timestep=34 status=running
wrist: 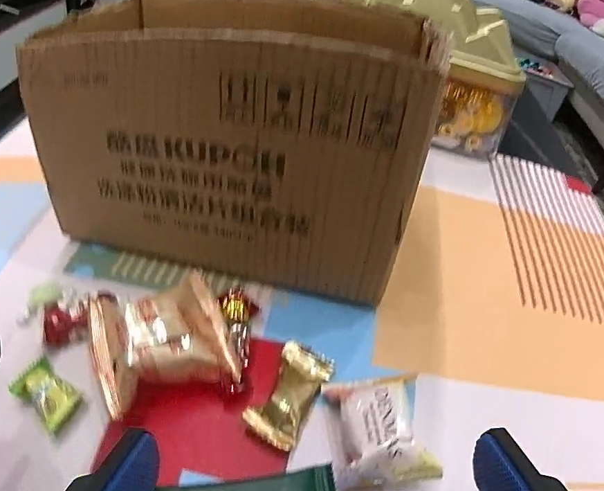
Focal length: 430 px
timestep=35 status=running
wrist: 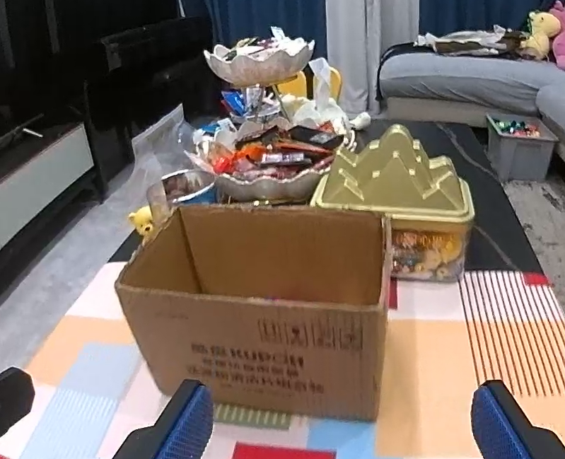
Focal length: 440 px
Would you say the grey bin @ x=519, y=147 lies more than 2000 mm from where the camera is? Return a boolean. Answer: False
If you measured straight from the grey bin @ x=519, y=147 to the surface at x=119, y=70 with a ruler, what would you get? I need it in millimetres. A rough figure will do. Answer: 1765
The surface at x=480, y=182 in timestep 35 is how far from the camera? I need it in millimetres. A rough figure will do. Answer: 799
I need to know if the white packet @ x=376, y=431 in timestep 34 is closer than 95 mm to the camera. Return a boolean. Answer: False
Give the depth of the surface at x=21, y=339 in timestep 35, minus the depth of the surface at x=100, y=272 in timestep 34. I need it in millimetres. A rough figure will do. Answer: 891
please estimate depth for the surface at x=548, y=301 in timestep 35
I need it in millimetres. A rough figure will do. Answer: 485
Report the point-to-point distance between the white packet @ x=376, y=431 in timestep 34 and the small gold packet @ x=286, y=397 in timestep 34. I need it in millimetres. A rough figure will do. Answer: 49
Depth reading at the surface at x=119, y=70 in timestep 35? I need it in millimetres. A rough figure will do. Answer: 1800
